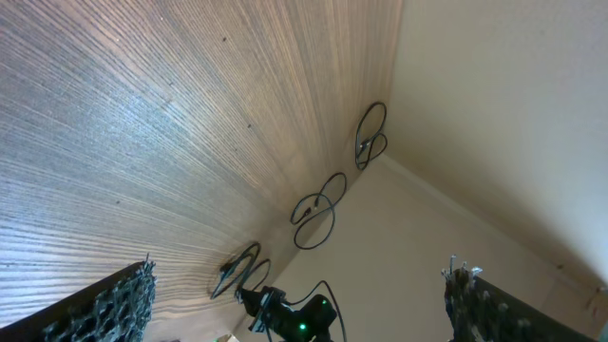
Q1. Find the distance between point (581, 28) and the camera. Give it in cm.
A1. The estimated depth of point (581, 28) from the camera is 36.3 cm.

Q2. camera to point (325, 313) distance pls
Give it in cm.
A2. The estimated depth of point (325, 313) from the camera is 67.9 cm.

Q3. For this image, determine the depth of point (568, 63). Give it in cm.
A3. The range from the camera to point (568, 63) is 40.7 cm.

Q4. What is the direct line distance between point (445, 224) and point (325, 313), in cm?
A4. The estimated distance from point (325, 313) to point (445, 224) is 52.1 cm.

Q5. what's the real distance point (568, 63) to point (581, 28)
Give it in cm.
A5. The real-world distance between point (568, 63) and point (581, 28) is approximately 5.6 cm.

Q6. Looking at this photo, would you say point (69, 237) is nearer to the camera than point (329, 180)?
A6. Yes.

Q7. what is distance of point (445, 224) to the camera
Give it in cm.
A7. Point (445, 224) sits 97.7 cm from the camera.

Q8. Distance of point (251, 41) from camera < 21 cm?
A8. No.

